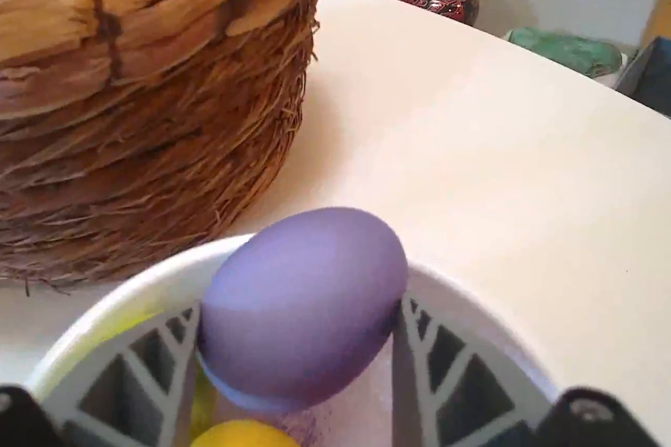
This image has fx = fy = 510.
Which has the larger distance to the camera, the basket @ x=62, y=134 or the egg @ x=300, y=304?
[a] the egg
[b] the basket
b
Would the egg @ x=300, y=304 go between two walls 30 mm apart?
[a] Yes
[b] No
b
